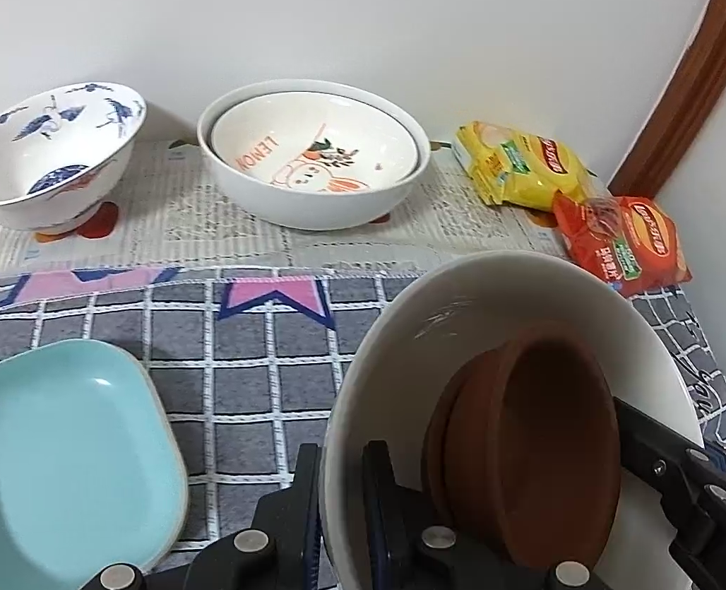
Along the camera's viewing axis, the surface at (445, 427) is 96 millimeters out.
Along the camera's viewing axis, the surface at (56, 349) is 208 millimeters out.
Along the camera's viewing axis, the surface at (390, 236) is 375 millimeters out.
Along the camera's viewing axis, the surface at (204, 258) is 319 millimeters out.
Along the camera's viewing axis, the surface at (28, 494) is 171 millimeters out.
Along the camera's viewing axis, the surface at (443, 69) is 433 millimeters out.
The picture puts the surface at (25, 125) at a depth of 300 millimeters.
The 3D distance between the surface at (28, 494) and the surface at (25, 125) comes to 335 millimeters.
